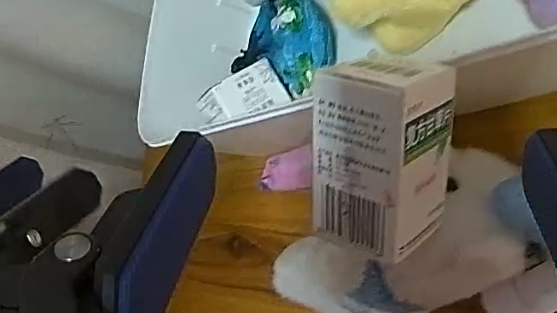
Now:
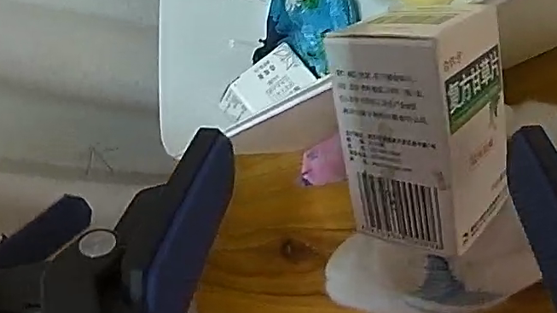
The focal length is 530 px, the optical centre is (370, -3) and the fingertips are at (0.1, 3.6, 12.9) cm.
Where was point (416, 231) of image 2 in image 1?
[362, 239]
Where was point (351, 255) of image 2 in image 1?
[301, 254]
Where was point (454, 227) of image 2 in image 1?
[394, 239]
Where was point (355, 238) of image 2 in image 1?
[307, 240]
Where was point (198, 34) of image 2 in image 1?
[185, 35]
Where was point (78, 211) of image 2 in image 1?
[30, 173]
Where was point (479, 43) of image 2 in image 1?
[438, 96]
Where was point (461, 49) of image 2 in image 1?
[422, 100]
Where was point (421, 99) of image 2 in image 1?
[384, 134]
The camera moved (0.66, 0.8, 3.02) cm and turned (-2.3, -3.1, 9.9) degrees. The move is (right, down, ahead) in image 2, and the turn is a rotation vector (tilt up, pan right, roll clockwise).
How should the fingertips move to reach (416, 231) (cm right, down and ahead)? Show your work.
Match in image 1: (362, 239)
Lens distortion: too large to triangulate
Estimated depth ≈ 12.6 cm
Right of the camera ≈ 1.2 cm
Down from the camera ≈ 6.0 cm
From the fingertips = (right, down, depth) − fingertips = (1.2, 6.0, 12.6) − (0.1, 3.6, 12.9) = (1.1, 2.4, -0.3) cm
Between the fingers? no
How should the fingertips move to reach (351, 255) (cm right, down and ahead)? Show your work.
Match in image 1: (301, 254)
Lens distortion: too large to triangulate
Estimated depth ≈ 17.8 cm
Right of the camera ≈ -0.7 cm
Down from the camera ≈ 9.5 cm
From the fingertips = (right, down, depth) − fingertips = (-0.7, 9.5, 17.8) − (0.1, 3.6, 12.9) = (-0.8, 5.9, 4.9) cm
Between the fingers? no
